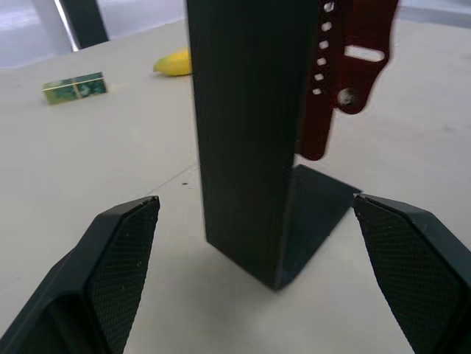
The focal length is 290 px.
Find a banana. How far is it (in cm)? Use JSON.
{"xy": [175, 64], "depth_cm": 38.7}
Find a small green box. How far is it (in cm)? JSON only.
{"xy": [90, 85], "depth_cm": 36.7}
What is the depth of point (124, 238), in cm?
7.3
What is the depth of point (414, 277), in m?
0.070
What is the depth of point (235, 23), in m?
0.099
